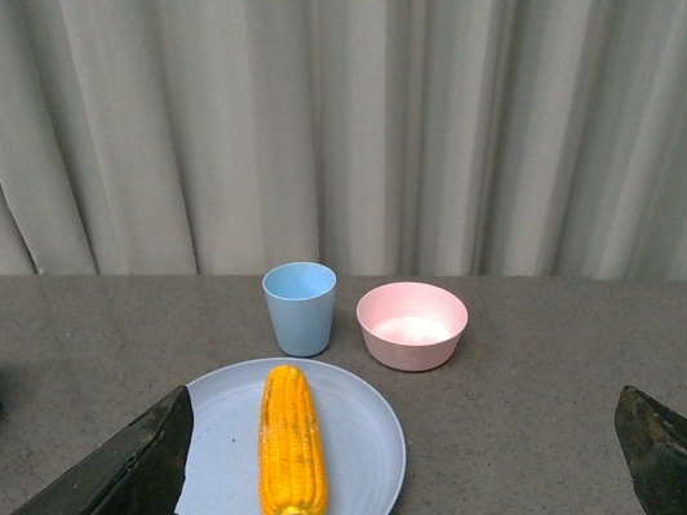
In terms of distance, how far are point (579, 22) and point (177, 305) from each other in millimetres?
574

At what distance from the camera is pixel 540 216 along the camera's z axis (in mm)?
676

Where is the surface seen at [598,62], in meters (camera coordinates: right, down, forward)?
(0.302, -0.230, 0.611)

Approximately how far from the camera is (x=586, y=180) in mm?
681

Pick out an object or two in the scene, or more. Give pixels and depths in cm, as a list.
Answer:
- corn (292, 445): 38.1 cm

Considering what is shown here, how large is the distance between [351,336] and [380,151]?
0.231 metres

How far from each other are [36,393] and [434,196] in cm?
51.6

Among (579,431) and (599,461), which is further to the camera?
(579,431)

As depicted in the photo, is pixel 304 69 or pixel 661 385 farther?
pixel 304 69

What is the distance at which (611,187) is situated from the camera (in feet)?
2.164

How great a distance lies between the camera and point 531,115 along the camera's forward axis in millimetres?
632

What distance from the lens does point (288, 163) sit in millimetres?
649

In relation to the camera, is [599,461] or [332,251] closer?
[599,461]

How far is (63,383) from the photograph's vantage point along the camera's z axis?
0.528 m

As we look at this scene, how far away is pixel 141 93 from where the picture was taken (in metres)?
0.602

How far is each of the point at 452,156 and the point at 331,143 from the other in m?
0.154

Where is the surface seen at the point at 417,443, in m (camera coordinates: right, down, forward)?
(0.066, 0.164, 0.445)

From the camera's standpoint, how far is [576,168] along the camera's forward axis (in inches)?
26.70
